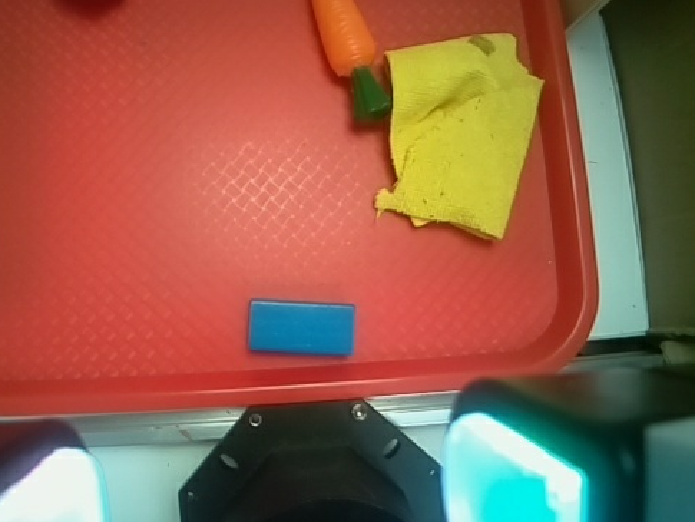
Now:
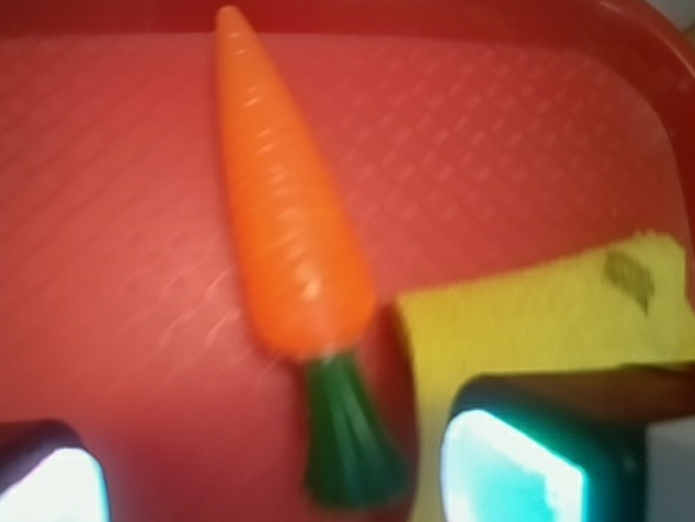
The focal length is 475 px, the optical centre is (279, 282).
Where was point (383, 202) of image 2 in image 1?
[380, 23]
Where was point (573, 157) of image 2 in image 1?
[468, 2]
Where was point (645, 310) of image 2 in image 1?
[487, 54]
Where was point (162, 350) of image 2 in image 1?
[290, 82]
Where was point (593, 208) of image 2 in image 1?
[476, 24]
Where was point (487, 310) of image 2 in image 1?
[419, 53]
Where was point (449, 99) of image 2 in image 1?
out of view
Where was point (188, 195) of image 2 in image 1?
[297, 22]
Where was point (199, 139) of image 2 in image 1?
out of view
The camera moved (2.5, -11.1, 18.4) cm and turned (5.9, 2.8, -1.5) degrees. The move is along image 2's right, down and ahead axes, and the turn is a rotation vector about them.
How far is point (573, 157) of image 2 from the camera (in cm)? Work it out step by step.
In image 1: (468, 2)
Lens distortion: too large to triangulate
Depth: about 13.6 cm
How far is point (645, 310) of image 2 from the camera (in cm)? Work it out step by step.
In image 1: (487, 54)
Lens distortion: too large to triangulate
Depth: about 11.1 cm
